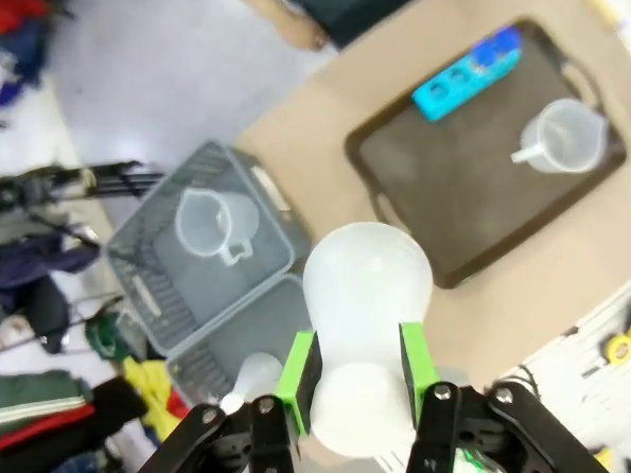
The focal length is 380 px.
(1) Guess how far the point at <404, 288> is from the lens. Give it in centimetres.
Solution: 19.4 cm.
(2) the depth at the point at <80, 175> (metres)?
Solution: 1.113 m.
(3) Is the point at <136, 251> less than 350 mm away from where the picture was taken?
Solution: No.
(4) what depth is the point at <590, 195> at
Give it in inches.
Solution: 19.8 in.
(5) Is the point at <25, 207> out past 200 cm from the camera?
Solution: No.
